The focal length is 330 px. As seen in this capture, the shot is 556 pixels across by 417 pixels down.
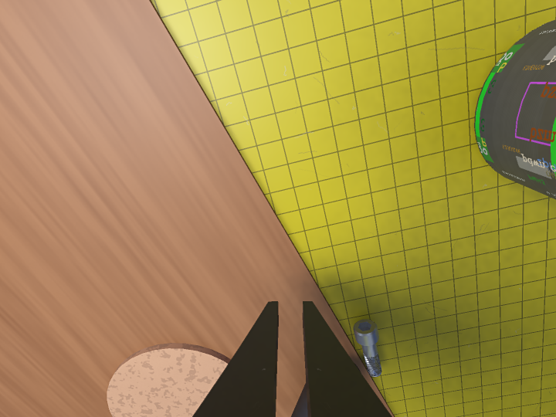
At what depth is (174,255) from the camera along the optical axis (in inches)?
6.42

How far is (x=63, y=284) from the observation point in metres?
0.170

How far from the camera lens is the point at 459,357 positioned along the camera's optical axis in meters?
0.189

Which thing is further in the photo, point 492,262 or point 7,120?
point 492,262

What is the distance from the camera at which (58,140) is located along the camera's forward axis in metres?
0.143

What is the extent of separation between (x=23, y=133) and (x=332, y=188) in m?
0.137

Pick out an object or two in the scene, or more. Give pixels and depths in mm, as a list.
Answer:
- coaster (164, 381): 188 mm
- bolt (367, 342): 170 mm

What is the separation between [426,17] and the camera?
12.8cm

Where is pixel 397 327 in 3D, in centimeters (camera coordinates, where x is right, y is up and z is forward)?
(6.5, -6.5, 18.2)

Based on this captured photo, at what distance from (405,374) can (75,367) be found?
0.191 m

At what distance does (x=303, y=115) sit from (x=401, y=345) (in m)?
0.138

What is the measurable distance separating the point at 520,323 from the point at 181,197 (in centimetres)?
19.1

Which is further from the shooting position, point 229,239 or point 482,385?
point 482,385

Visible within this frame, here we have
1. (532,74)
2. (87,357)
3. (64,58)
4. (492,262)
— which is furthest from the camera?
(87,357)

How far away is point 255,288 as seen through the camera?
0.170 meters

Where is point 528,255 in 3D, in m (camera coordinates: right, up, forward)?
(0.125, -0.023, 0.165)

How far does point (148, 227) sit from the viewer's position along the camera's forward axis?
15.8 centimetres

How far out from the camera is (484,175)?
5.92 inches
